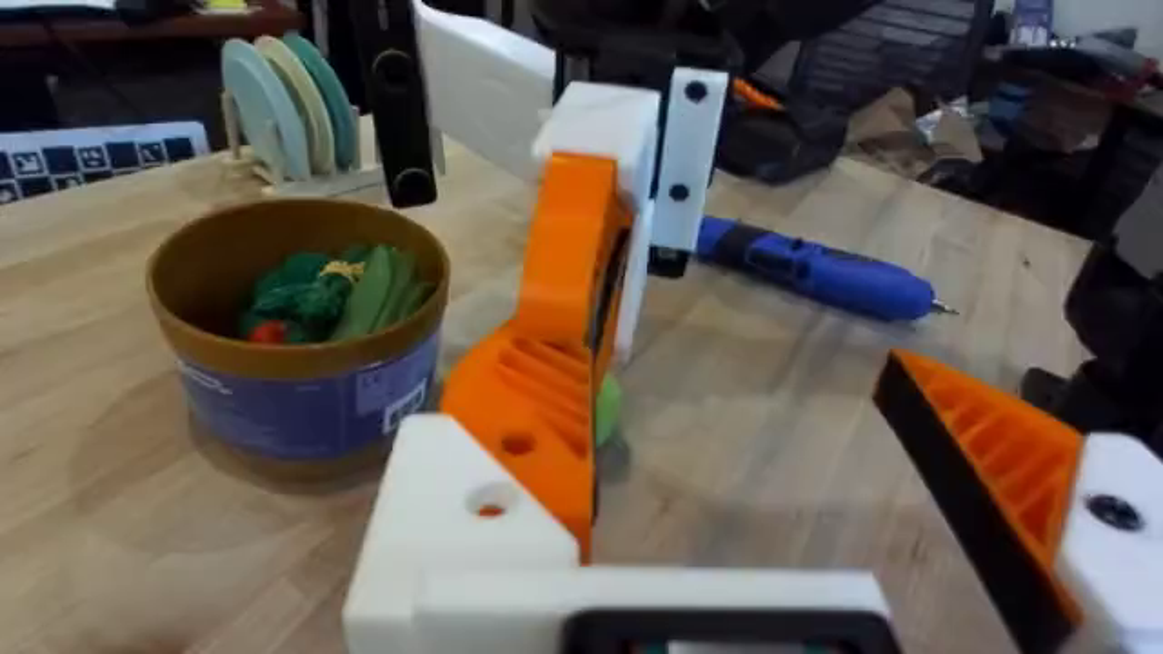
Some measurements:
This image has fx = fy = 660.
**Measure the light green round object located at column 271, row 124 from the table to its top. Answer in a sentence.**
It stands 11.0 cm high.

